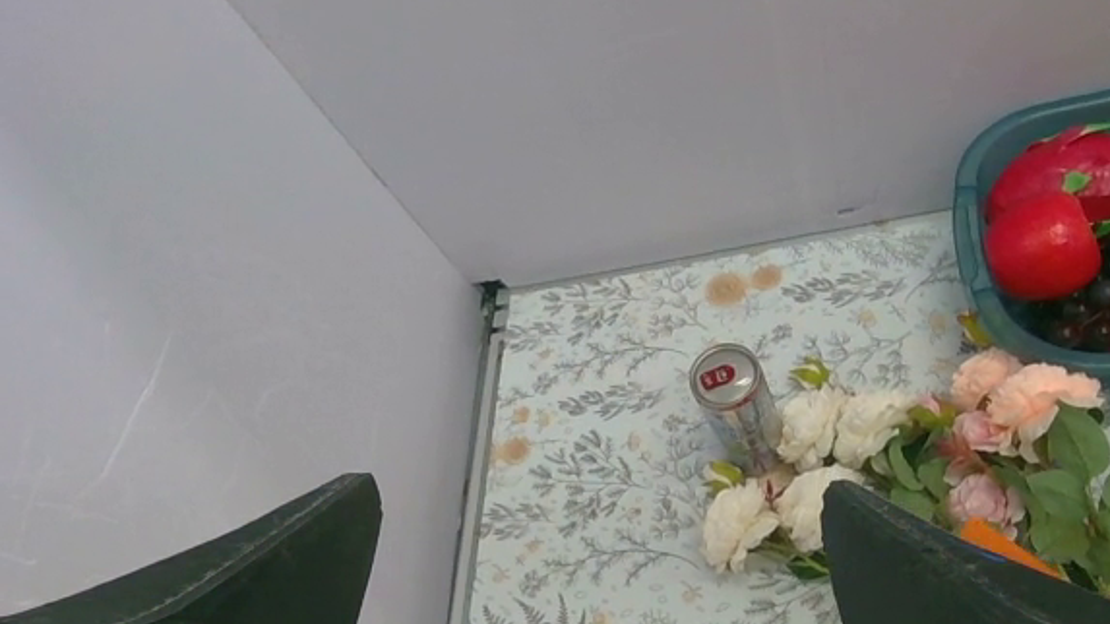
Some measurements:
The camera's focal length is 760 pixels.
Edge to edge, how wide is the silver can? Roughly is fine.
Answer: ~5 cm
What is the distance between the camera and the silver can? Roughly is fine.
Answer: ~54 cm
